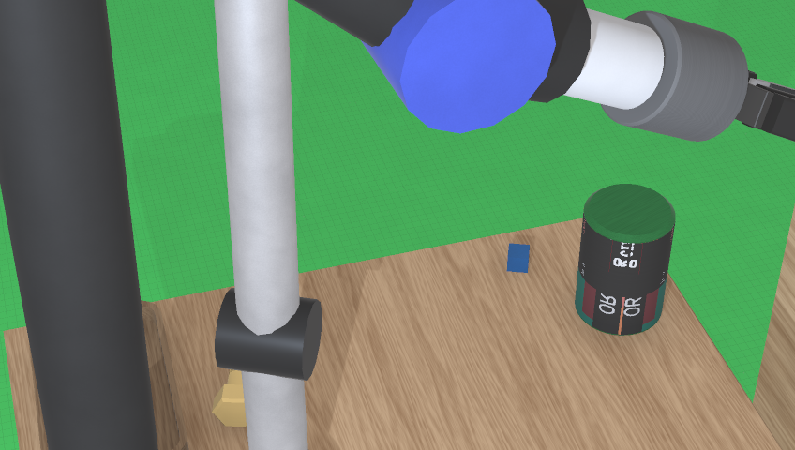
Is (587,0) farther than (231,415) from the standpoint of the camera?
Yes

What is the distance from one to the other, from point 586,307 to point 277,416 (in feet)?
1.109

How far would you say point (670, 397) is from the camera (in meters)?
1.221

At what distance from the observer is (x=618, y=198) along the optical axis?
4.073 feet

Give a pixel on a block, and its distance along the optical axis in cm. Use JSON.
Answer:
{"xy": [517, 258], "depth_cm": 132.7}

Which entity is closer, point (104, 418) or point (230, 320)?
point (104, 418)

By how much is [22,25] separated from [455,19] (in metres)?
0.189

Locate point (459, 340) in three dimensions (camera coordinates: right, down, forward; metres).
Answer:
(0.052, 0.097, 1.272)

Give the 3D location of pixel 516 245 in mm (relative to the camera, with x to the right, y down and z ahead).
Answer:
(104, 18, 1340)

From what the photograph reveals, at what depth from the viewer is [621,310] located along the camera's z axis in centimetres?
125.3

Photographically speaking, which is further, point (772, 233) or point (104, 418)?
point (772, 233)

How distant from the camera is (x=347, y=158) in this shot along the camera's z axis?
105.19 inches

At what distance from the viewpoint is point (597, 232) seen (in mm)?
1216

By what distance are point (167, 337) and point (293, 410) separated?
26.2 centimetres

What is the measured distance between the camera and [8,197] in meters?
0.719

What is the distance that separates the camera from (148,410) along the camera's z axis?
831mm

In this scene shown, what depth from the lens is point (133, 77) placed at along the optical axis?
2.867 m

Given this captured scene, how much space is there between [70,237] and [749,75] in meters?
0.424
